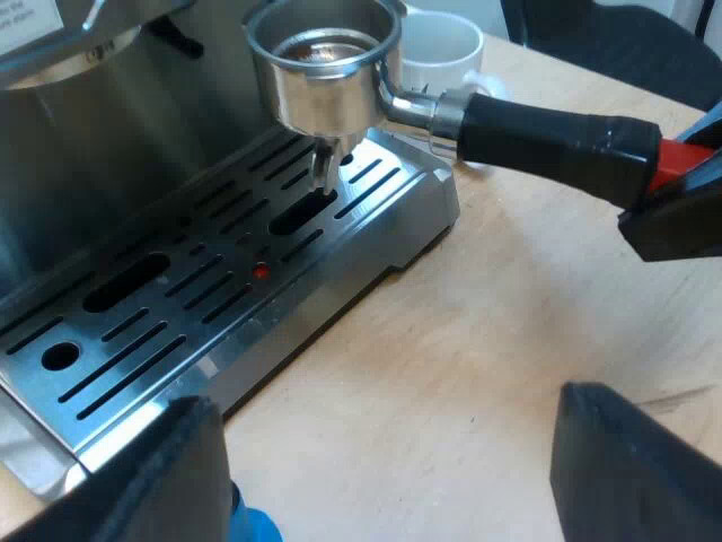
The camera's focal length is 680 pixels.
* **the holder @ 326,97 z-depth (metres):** 0.262
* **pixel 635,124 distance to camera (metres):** 0.249
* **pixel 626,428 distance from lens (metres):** 0.097
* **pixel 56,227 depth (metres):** 0.393
